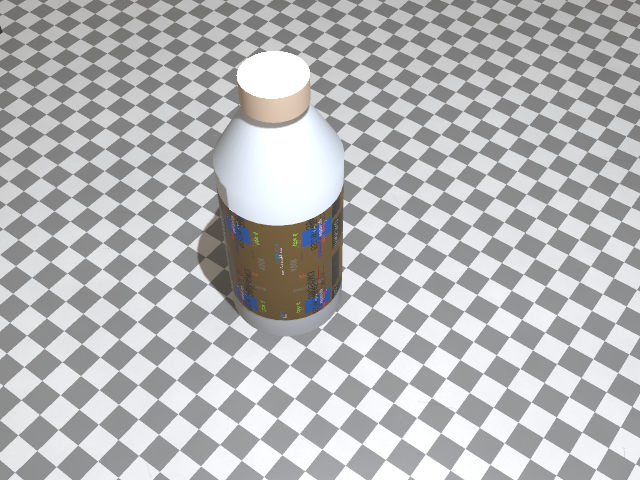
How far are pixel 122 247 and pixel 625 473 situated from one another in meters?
0.289

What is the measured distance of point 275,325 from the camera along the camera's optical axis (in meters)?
0.438

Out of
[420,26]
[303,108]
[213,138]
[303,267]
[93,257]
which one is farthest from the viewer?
[420,26]

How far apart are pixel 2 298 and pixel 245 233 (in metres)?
0.162

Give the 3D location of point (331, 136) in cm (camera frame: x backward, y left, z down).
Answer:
(-37.5, -0.5, -4.6)

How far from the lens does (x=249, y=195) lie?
1.200 ft

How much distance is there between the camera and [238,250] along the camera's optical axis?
0.403 m

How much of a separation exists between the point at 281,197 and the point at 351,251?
12.5cm

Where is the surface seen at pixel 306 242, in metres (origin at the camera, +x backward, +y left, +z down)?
(-0.389, 0.006, 0.001)

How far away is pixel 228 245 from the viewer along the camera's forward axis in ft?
1.350

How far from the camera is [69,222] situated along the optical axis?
49.7 cm

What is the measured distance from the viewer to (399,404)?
420 mm

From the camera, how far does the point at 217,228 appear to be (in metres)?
0.493

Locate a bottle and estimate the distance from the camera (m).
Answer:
(281, 199), 0.364 m

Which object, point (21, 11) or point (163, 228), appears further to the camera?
point (21, 11)

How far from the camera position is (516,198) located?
1.659ft

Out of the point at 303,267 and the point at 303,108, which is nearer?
the point at 303,108

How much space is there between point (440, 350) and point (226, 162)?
154mm
